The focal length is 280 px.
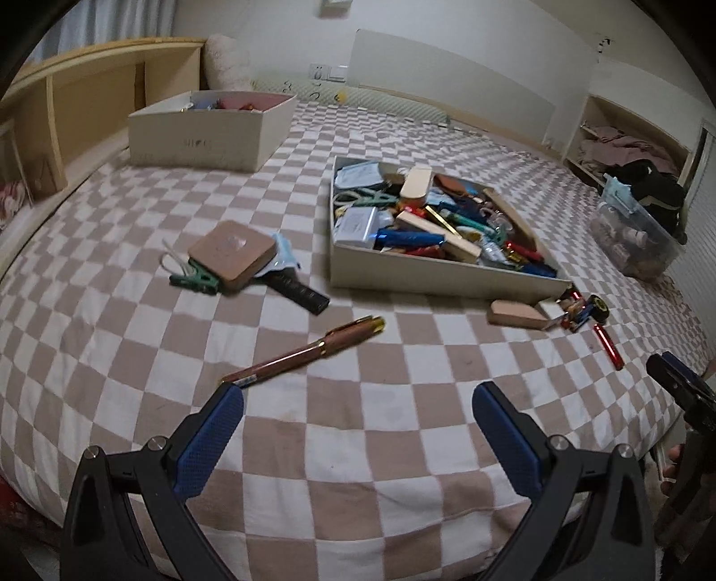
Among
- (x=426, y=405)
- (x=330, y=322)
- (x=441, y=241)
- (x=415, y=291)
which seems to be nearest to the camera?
(x=426, y=405)

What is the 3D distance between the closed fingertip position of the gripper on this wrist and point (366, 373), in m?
0.072

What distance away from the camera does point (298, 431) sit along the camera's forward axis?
6.12 inches

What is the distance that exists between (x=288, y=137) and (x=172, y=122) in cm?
31.4

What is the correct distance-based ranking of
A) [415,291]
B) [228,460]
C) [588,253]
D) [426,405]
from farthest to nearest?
[588,253] > [415,291] > [426,405] > [228,460]

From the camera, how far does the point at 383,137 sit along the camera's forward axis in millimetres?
659

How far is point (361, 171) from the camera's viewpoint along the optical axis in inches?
14.58

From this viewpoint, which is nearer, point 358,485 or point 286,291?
point 358,485

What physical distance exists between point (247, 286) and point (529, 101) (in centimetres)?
168.3

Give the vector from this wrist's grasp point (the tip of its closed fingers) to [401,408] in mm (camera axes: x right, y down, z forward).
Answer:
(33, 38, 54)

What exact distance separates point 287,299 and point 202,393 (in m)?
0.110

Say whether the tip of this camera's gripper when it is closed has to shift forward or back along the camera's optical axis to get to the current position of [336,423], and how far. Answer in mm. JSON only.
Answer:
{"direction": "forward", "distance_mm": 36}

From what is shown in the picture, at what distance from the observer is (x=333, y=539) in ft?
0.369

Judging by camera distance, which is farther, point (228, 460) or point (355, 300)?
point (355, 300)

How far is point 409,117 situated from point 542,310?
1.037 meters

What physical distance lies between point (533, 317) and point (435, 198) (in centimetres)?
20.0

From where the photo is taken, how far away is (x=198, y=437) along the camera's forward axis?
7.0 cm

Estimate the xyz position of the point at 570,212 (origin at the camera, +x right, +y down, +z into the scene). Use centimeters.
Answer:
(69.4, -30.3, 64.5)

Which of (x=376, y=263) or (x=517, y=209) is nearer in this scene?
(x=376, y=263)

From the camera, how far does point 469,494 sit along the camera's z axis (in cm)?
13.9

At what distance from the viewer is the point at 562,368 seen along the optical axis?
234 millimetres

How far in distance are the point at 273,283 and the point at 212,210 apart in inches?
6.60

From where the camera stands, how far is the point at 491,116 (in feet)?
3.479

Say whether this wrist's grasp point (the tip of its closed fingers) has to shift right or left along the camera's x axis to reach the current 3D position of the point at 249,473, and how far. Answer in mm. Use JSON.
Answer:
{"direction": "left", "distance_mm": 60}

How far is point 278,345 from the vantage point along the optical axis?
0.200m

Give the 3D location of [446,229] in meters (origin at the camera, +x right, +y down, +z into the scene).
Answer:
(0.107, -0.090, 0.301)

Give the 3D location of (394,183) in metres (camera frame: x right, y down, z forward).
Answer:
(0.056, -0.176, 0.362)
